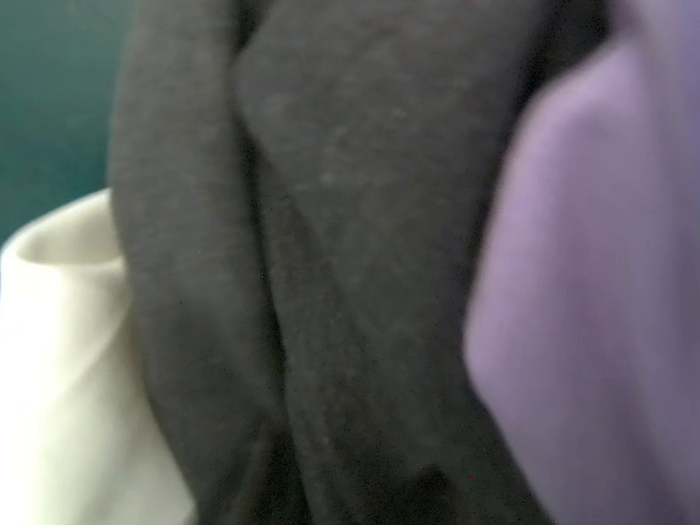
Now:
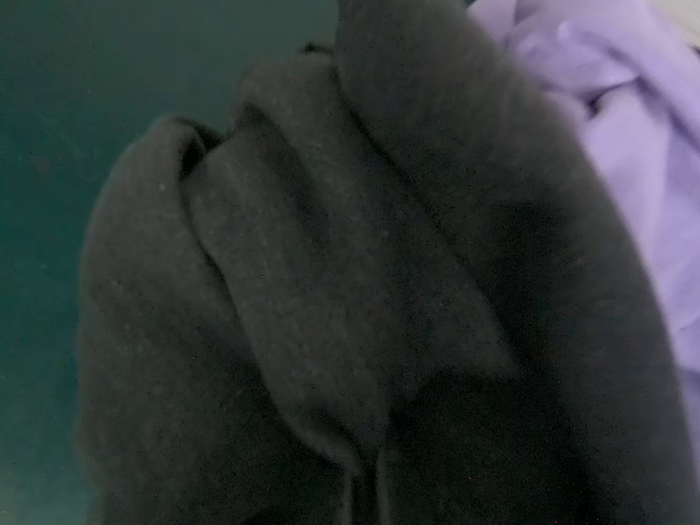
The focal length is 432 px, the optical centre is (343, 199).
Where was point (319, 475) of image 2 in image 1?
moved
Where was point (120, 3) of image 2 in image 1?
out of view
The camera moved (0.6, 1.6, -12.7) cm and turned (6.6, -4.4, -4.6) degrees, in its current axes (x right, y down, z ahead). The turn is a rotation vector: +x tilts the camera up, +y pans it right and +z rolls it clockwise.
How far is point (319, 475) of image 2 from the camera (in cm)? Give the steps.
In image 1: it moved, so can't triangulate
Depth by eye ≈ 7.9 cm
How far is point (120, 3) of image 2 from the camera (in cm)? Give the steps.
In image 1: out of view, so can't triangulate
Depth by eye ≈ 24.1 cm
